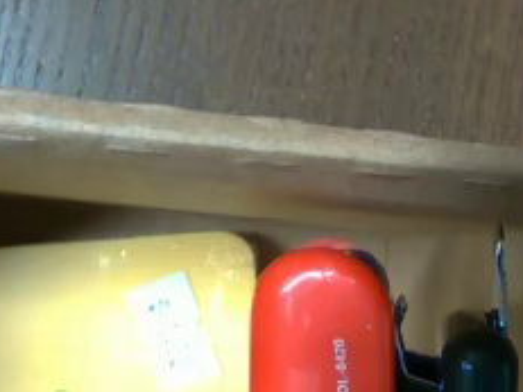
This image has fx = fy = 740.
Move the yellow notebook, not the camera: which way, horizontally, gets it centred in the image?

right

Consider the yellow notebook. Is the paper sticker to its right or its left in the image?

right

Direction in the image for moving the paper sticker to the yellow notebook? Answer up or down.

down

